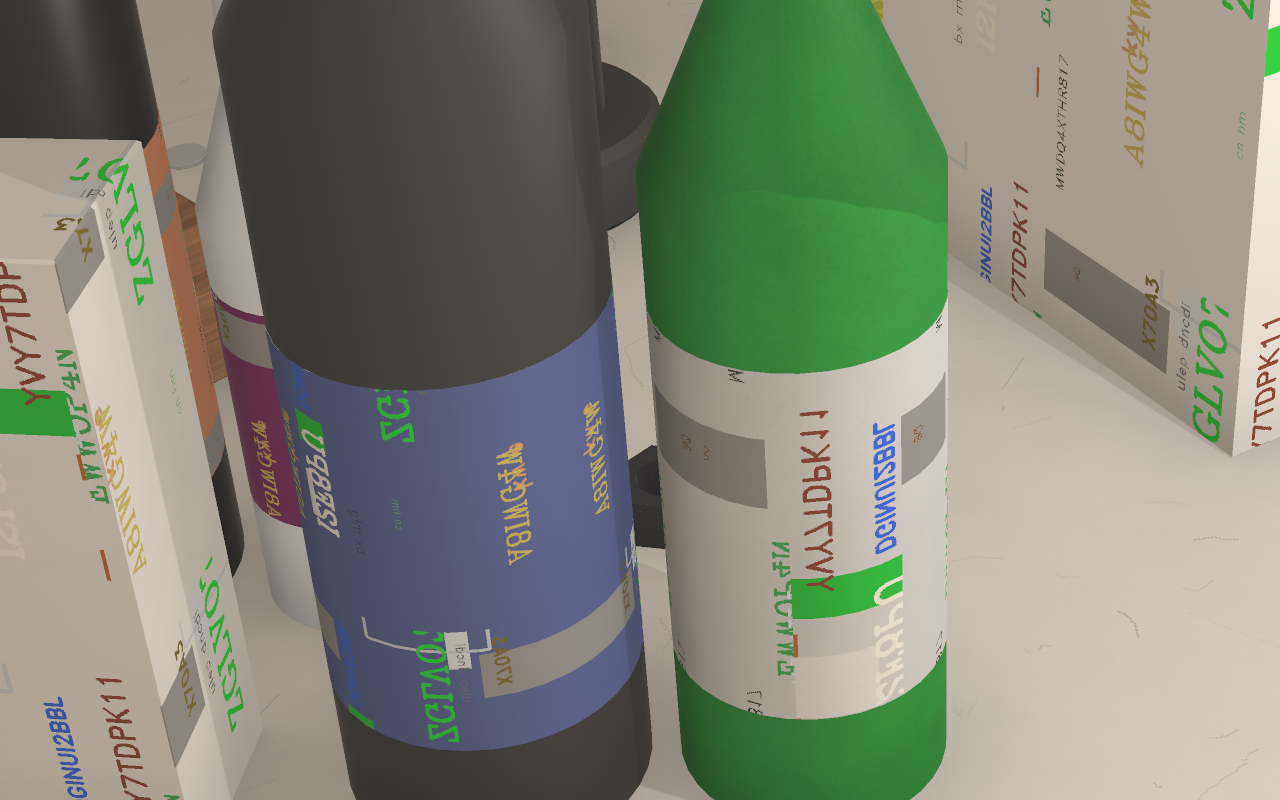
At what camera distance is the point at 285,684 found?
72.9 centimetres

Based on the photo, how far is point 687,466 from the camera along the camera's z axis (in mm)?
612

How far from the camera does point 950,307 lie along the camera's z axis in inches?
34.53

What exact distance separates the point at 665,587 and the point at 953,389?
0.141 m

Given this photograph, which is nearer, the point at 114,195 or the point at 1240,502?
the point at 114,195

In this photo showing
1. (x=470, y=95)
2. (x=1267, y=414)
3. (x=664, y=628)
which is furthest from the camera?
(x=1267, y=414)

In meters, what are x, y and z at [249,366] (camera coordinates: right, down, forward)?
(-0.113, -0.010, 0.699)

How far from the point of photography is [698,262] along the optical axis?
57.2 cm

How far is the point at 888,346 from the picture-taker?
0.582 metres

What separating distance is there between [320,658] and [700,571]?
0.527 ft

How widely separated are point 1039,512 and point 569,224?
10.20 inches

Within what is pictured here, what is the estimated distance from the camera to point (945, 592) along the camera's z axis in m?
0.653

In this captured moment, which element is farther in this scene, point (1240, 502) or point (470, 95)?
point (1240, 502)

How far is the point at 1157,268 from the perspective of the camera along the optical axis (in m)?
0.792

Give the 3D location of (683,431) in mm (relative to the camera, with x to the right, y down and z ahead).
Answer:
(11, 8, 607)

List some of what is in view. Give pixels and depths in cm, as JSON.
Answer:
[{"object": "coin", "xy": [186, 155], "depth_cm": 101.1}]

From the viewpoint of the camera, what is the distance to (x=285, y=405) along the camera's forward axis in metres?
0.607

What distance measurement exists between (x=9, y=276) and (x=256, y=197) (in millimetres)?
59
